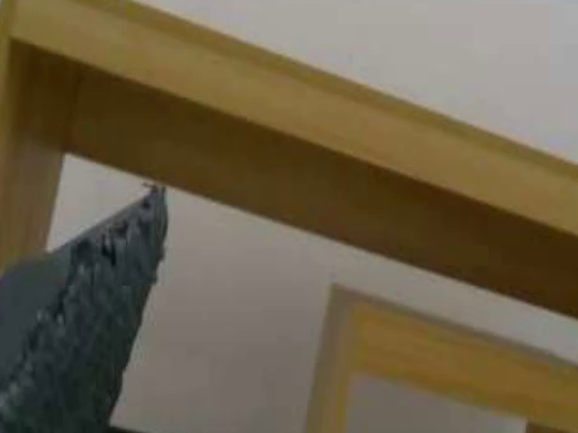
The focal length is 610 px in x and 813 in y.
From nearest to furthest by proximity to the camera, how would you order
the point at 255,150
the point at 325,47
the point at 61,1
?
1. the point at 61,1
2. the point at 255,150
3. the point at 325,47

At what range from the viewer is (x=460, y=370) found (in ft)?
3.503

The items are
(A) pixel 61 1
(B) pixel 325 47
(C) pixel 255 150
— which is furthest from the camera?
(B) pixel 325 47

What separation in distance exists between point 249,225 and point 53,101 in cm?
56.3

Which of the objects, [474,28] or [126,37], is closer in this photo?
[126,37]

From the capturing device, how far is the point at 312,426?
1.258 m

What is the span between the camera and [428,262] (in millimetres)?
1359

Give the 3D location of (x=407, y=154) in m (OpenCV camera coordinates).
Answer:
(0.207, -0.082, 1.046)

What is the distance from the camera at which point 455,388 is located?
3.499ft

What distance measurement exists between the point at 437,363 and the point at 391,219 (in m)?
0.330

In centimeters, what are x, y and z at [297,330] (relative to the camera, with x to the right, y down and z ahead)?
(2.5, 22.6, 161.8)

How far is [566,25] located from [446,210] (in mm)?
660

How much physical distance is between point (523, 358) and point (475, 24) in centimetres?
80.3

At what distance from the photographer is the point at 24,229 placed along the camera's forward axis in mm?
1212

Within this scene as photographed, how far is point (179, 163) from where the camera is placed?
4.332 feet

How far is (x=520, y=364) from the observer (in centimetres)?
107.4

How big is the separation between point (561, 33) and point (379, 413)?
943 mm

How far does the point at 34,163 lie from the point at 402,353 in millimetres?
733

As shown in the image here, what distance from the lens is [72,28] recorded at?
1.021 meters

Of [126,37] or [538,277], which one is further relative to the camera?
[538,277]

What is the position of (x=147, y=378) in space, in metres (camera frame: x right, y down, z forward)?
(-0.353, 0.307, 1.590)

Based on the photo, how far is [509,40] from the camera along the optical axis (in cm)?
161.6
